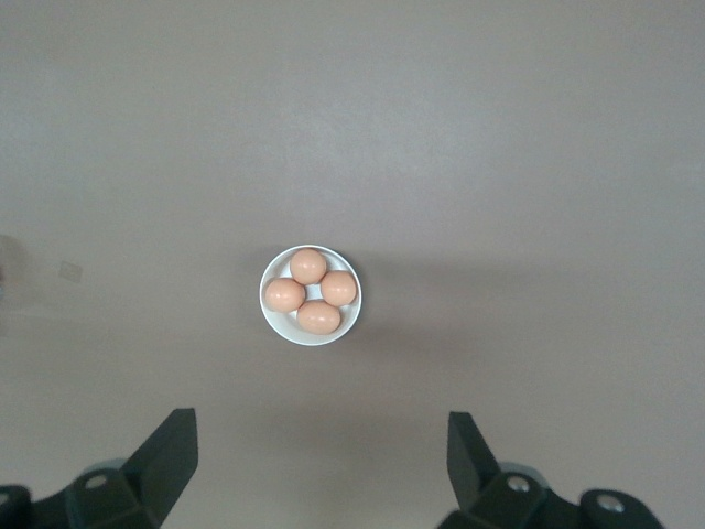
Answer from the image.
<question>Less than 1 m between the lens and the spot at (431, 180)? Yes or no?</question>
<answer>Yes</answer>
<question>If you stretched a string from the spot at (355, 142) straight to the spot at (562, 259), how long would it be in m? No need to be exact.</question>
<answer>0.29 m</answer>
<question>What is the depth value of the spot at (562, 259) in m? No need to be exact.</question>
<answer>0.51 m</answer>
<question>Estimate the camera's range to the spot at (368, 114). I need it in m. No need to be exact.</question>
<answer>0.50 m</answer>
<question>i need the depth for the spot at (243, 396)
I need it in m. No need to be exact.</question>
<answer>0.57 m</answer>
